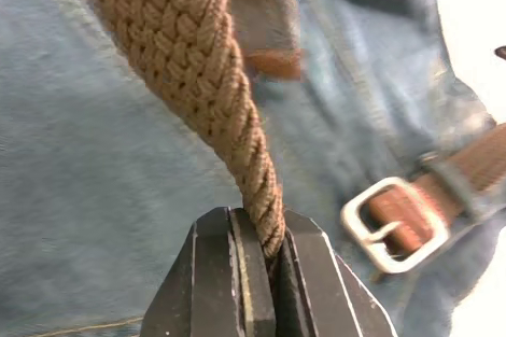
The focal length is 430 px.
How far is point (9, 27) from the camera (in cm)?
19.3
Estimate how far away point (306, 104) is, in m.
0.25
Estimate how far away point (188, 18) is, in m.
0.07
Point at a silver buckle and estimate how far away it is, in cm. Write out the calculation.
Position in the image: (371, 240)
Opposite edges: (367, 189), (423, 259)
Span in the image = √((423 − 367)² + (259 − 189)²) = 90 px
Real span ≈ 4.7 cm
Depth = focal length × real span / span in the image = 430 × 4.7 / 90 = 22.5 cm
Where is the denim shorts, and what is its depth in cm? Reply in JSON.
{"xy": [48, 187], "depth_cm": 17.5}
